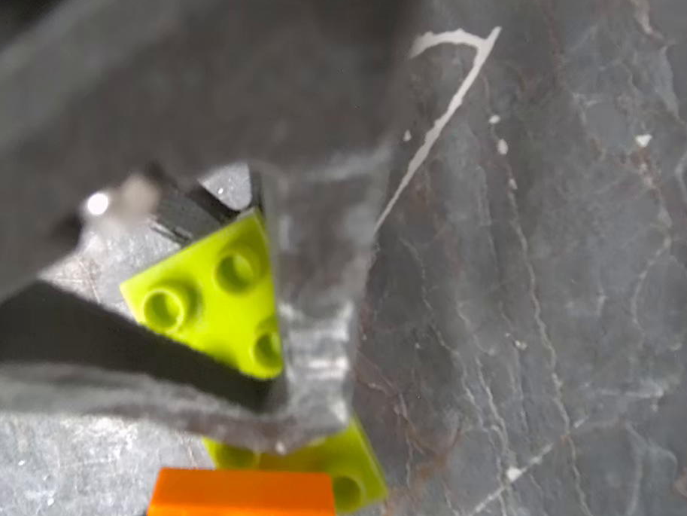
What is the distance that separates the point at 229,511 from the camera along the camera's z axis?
0.082 meters

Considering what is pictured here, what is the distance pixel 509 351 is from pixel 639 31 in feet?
0.273

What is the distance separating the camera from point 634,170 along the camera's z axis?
149 millimetres

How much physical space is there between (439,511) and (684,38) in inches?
5.35

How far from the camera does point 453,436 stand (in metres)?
0.159

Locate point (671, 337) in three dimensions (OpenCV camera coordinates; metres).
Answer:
(0.086, 0.020, 0.157)

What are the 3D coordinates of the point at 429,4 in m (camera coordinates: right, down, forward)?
(0.021, -0.061, 0.138)

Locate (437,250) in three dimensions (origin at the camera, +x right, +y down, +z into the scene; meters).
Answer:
(0.024, -0.002, 0.149)

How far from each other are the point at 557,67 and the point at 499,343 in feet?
0.230

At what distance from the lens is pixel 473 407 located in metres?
0.158

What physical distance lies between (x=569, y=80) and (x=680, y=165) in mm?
35

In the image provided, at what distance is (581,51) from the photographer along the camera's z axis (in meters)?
0.143

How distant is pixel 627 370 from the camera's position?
0.518ft

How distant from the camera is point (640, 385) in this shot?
159 millimetres

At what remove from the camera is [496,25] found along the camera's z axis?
140mm

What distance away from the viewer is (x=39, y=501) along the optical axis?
15.7 centimetres

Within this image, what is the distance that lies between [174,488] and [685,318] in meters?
0.141

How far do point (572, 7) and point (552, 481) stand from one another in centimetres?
12.2
